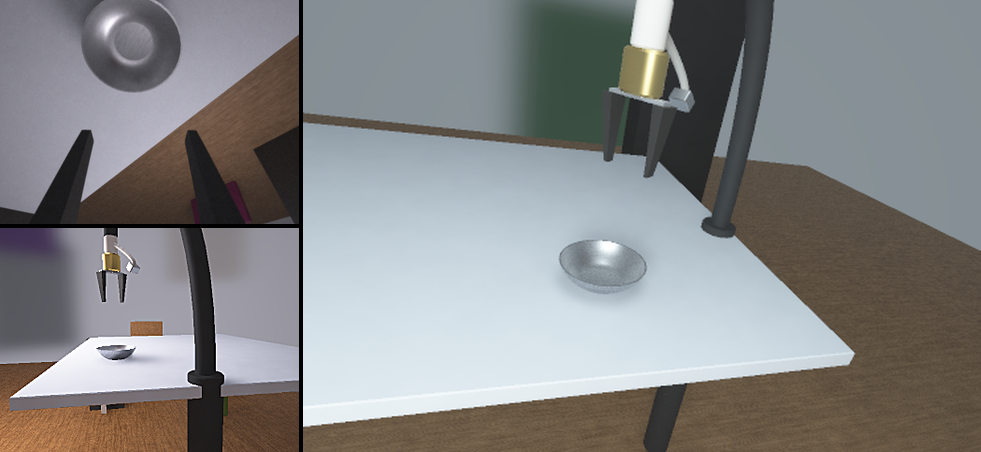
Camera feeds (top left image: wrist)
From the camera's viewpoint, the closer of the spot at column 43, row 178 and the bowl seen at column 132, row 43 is the bowl seen at column 132, row 43.
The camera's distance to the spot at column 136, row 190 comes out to 263 cm.
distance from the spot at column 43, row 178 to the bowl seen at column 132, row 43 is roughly 58 cm
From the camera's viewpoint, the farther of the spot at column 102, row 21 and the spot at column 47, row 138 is the spot at column 47, row 138.
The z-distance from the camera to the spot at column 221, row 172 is 235 cm.
